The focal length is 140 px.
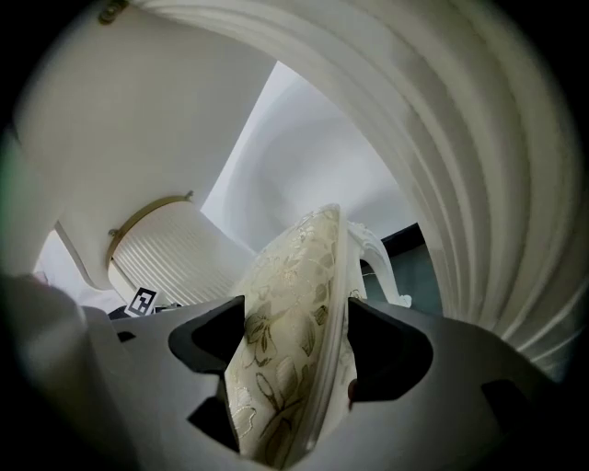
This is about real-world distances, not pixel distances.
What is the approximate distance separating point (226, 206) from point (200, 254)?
434 millimetres

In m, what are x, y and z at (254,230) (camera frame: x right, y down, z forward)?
(-0.223, 0.001, 0.715)

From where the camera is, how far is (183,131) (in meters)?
0.203

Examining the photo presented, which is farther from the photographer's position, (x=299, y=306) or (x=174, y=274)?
(x=174, y=274)

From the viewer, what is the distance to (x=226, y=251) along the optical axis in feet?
1.135

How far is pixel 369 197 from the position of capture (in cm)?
44.4

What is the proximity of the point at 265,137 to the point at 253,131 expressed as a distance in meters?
0.052

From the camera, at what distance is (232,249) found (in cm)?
36.2

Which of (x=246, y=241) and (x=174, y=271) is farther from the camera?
(x=246, y=241)

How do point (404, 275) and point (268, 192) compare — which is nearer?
point (404, 275)

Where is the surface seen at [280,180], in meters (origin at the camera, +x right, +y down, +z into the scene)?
(-0.062, -0.187, 0.506)

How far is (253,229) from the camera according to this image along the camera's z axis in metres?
0.711

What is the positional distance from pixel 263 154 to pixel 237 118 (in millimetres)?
165

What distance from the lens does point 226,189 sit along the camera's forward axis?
60.4 cm

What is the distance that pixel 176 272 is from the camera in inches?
10.35

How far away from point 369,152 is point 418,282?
424mm

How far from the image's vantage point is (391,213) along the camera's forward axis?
44.8 centimetres

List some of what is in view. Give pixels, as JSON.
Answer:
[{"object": "dressing table", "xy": [459, 175]}, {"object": "stool", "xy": [299, 261]}, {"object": "carved white leg", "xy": [375, 258]}]
